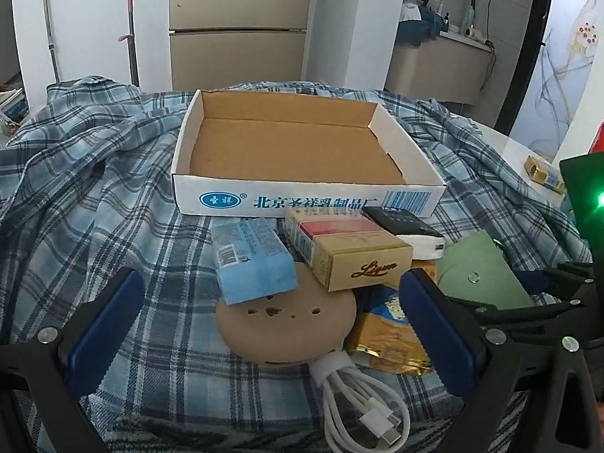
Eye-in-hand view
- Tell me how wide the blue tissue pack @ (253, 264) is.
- 1.6 inches
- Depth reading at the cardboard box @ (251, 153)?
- 13.1 inches
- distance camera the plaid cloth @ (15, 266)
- 6.2 inches
